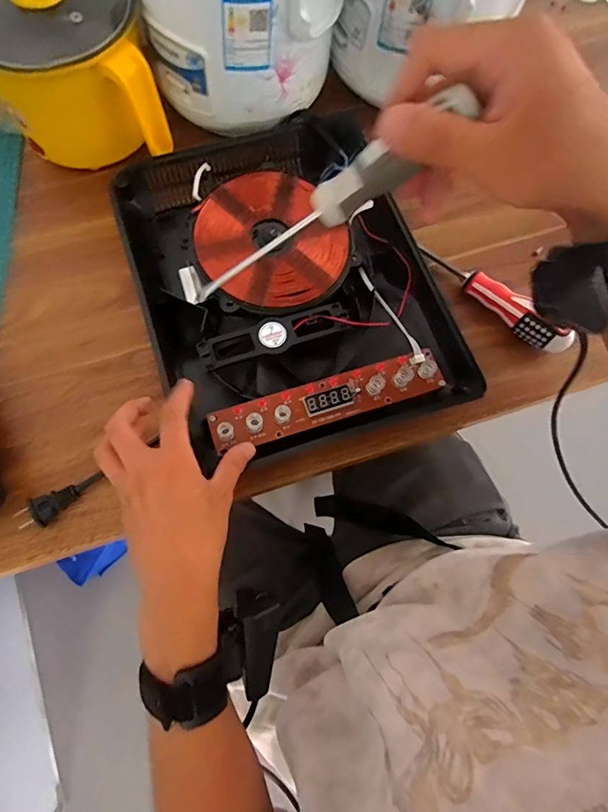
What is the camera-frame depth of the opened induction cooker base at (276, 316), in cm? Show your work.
Edge pixels: (248, 134), (340, 436)
True size parallel to the image plane: about 31.3 cm
Size in the image = sqrt((340 - 248)^2 + (436 - 134)^2) = 316 px
Focal length: about 430 px
Depth = focal length * true size / size in the image = 430 * 31.3 / 316 = 42.6 cm
